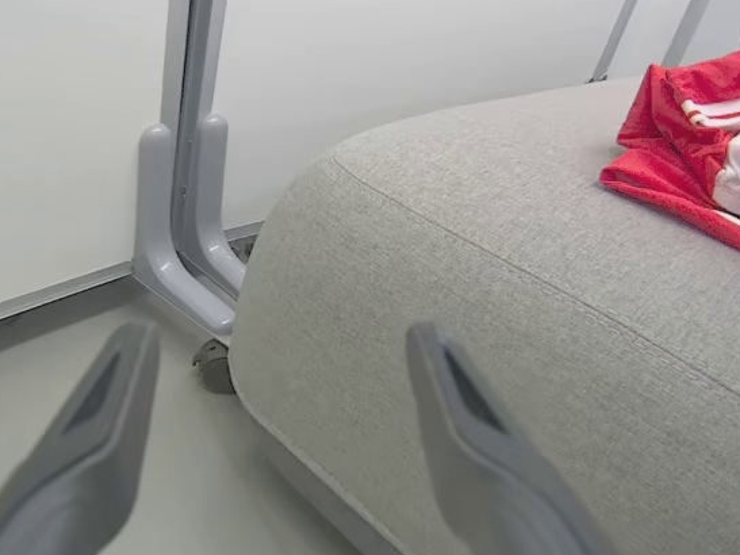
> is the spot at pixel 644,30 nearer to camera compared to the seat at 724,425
no
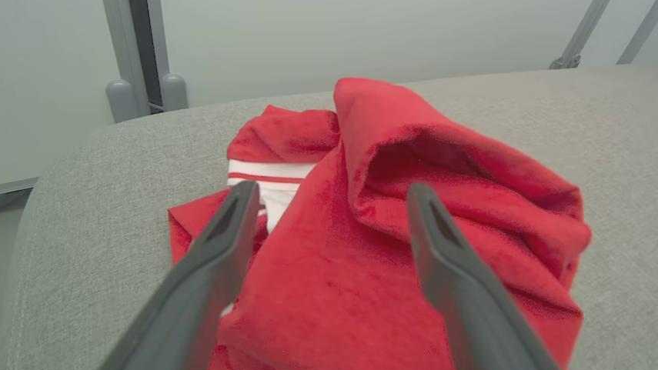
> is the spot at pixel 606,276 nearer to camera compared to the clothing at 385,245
no
